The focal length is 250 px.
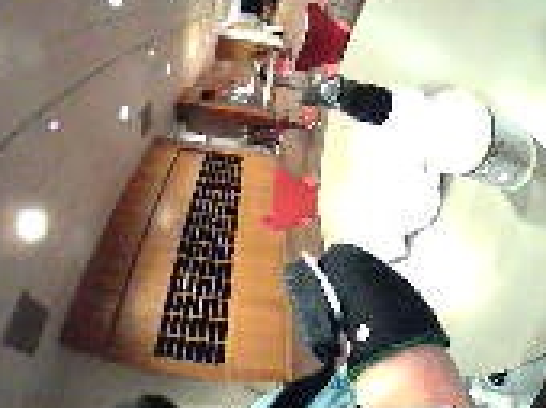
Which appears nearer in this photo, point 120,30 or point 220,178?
point 120,30

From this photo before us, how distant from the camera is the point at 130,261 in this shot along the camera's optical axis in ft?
8.949

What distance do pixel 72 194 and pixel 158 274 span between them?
1.351 metres

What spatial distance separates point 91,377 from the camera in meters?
1.962

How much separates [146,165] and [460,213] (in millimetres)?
4147

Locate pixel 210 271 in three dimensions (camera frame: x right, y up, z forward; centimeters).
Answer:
(-75.8, -83.2, 294.1)

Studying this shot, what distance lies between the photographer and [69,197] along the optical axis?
7.035 feet

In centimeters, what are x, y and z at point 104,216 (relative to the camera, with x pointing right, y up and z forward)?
(-222.1, -19.1, 287.8)

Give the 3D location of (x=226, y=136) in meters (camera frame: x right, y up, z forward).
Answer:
(-0.912, 1.336, 4.754)

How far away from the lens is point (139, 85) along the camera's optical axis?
3.162 metres

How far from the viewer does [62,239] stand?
209.4cm

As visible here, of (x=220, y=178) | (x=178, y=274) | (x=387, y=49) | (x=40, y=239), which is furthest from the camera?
(x=220, y=178)

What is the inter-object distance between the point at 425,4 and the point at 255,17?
704.9 centimetres

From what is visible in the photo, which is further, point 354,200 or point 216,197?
point 216,197

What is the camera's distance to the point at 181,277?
2.809 m

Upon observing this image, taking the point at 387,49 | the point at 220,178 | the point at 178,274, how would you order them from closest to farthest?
the point at 387,49
the point at 178,274
the point at 220,178

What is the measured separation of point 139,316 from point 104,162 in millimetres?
1926

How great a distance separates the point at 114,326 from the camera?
224.8 cm

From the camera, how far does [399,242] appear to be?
0.439 meters

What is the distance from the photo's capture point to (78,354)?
2.052 m

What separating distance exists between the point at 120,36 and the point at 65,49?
3.239ft

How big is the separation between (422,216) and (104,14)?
133.64 inches

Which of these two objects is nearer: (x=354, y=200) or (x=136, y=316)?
(x=354, y=200)
